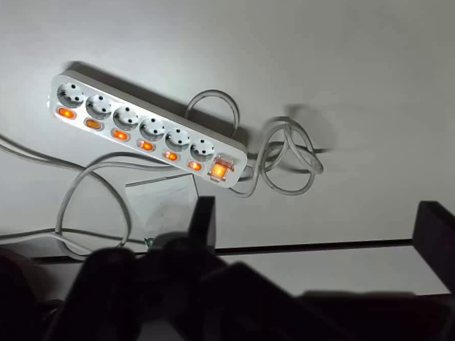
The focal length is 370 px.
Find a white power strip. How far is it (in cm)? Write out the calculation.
Position in the image: (90, 105)
Endpoints: (51, 89), (243, 170)
Size in the image = √((243 − 51)² + (170 − 89)²) = 208 px
True size ≈ 31.1 cm
Distance = focal length × true size ÷ size in the image = 370 × 31.1 ÷ 208 = 55.3 cm
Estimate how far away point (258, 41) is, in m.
0.57
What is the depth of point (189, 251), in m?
0.11
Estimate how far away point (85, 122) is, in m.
0.57
